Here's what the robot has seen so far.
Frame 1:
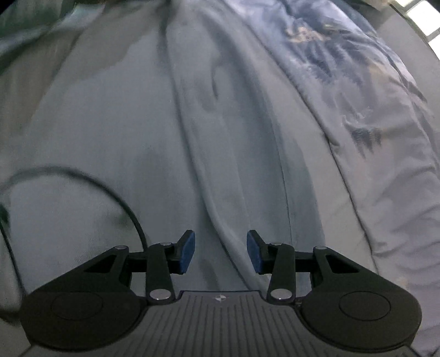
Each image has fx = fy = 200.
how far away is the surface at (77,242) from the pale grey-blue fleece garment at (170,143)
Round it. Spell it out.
Fourteen centimetres
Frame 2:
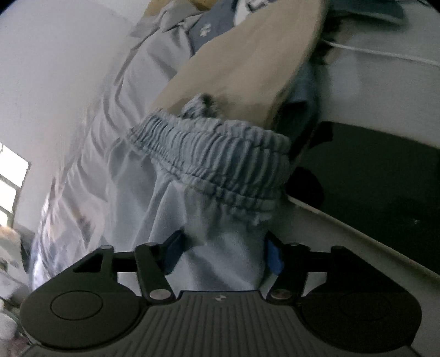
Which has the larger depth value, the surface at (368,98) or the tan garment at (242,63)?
The tan garment at (242,63)
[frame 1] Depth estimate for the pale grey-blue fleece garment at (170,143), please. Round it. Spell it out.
Twenty-two centimetres
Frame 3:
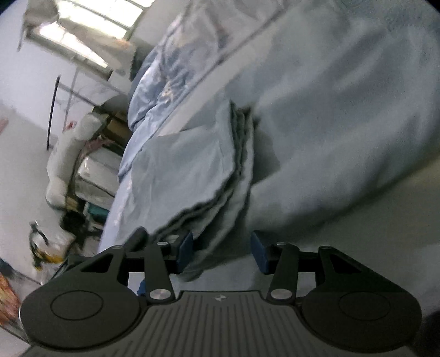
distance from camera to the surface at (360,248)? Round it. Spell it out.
Ten centimetres
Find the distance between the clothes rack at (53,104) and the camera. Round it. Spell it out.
One hundred forty-seven centimetres
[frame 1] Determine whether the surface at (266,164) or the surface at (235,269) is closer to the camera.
The surface at (235,269)
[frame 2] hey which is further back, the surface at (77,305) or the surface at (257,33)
The surface at (257,33)
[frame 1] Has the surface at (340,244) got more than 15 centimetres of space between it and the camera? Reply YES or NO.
YES
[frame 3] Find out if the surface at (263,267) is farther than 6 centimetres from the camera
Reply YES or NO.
YES
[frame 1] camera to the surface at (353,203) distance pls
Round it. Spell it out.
Thirty-five centimetres
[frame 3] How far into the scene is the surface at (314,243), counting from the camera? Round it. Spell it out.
Twelve centimetres
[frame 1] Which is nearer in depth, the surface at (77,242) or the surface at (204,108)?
The surface at (77,242)
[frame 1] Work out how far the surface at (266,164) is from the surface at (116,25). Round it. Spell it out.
Thirty-four centimetres
